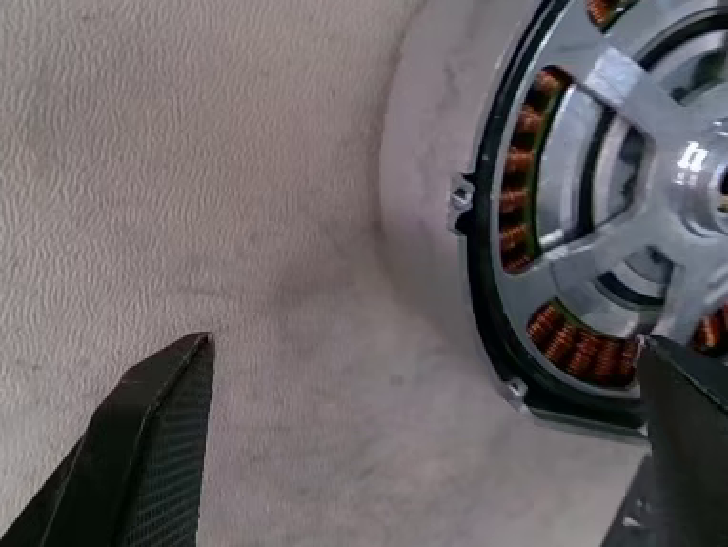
Quick one: point <349, 460> nearer the lens than point <404, 46>?
Answer: no
How much more depth does point <589, 376> have than point <21, 431>?
Answer: approximately 1.0 inches
What's the distance from my viewpoint to point <460, 546>?
Answer: approximately 6.6 inches
Point <404, 46> and point <589, 376>: distance?
Answer: approximately 2.6 inches
Is point <178, 399> nearer the camera than point <612, 187>, or is it the reverse?
Answer: point <178, 399>
